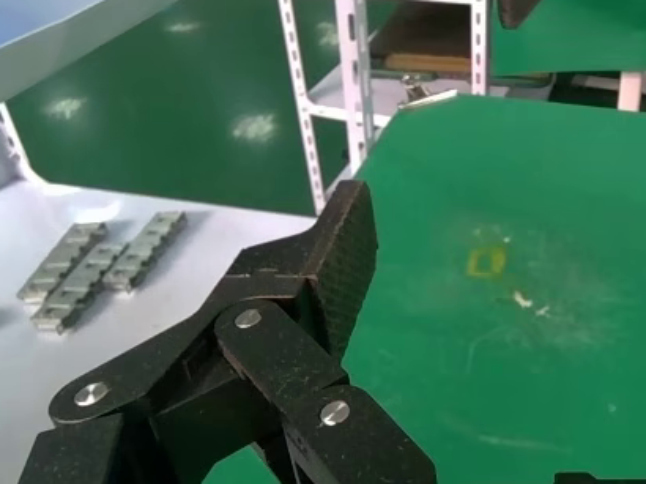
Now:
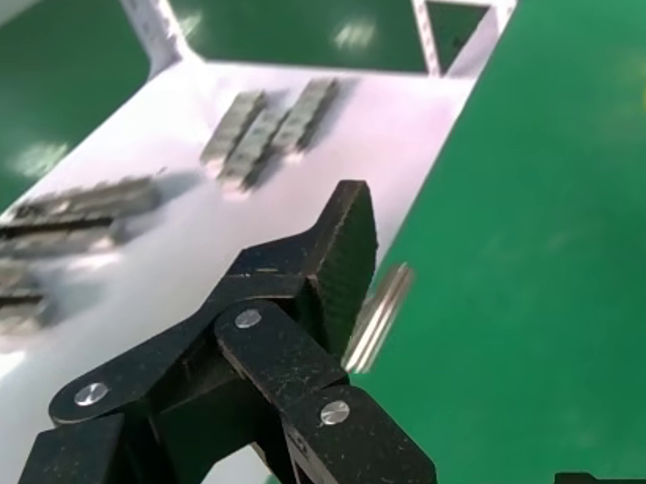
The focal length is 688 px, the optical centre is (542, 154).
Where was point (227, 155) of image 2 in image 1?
[49, 291]
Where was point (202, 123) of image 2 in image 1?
[28, 255]
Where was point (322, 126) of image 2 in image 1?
[160, 264]
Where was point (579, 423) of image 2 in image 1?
out of view
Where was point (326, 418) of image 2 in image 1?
on the gripper
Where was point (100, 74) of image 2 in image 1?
out of view
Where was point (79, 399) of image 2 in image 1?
on the gripper
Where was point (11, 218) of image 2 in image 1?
out of view
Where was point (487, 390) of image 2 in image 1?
out of view
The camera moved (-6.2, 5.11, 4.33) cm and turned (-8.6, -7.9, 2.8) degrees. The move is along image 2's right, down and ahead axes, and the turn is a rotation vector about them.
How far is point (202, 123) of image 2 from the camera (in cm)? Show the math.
Match in image 1: (28, 255)
Lens distortion: too large to triangulate
Depth by eye ~ 77.9 cm
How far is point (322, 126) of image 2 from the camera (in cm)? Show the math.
Match in image 1: (160, 264)
Lens distortion: small
Corrected for the turn = (160, 264) rotated by (8.6, 7.9, -2.8) degrees = (283, 171)
Disparity in y = 171 - 126 = 45 px
Pixels from centre = 171 - 154 = 17 px
Depth = (focal length * move down - pixels from centre * move ahead) / disparity = (688 * 5.11 - 17 * 4.33) / 45 = (3515.68 - 73.61) / 45 = 3442.07 / 45 = 76.5 cm
